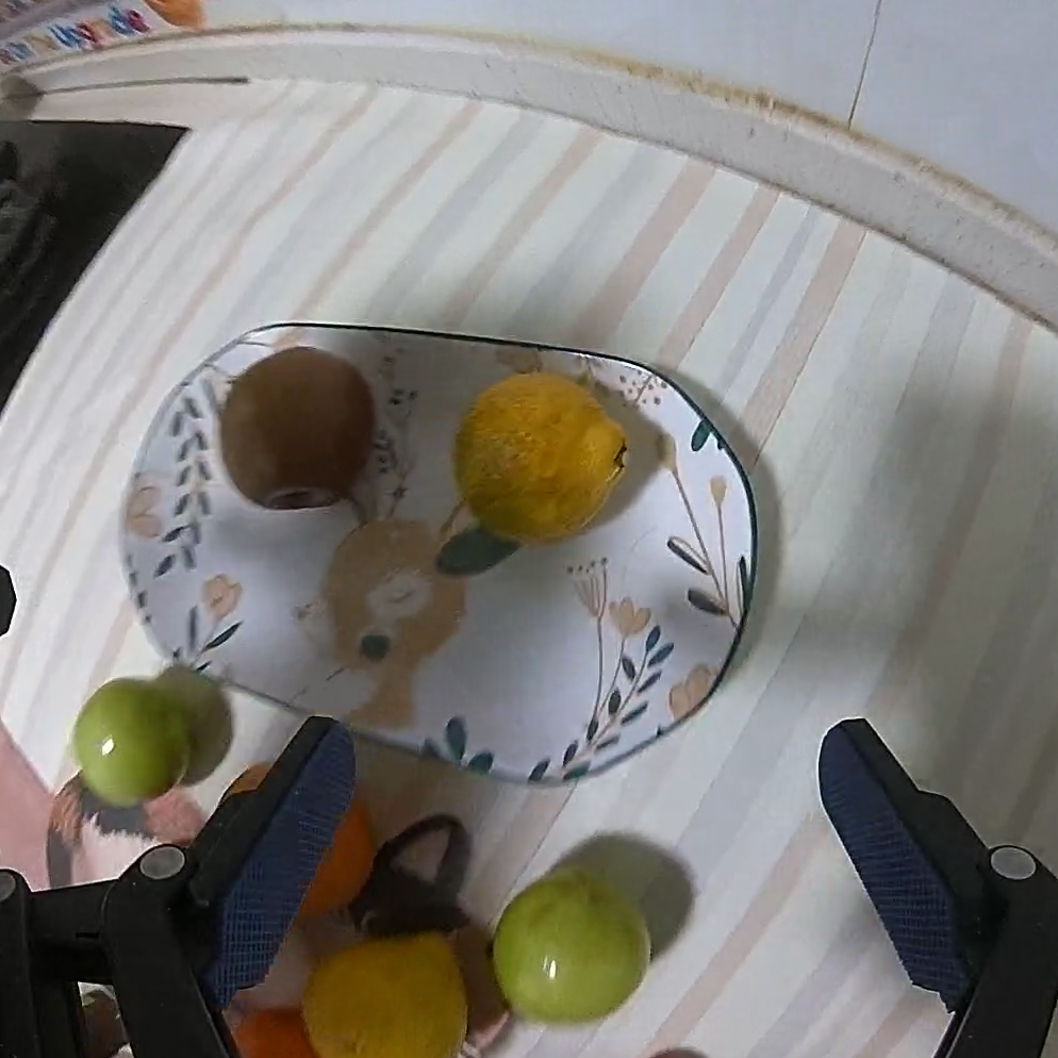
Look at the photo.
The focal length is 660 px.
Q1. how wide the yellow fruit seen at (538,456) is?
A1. Roughly 5.3 cm.

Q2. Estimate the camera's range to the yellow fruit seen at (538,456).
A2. Roughly 20.4 cm.

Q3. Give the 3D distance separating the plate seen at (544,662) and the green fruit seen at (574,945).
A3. Roughly 10.2 cm.

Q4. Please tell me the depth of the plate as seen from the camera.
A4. Roughly 23.9 cm.

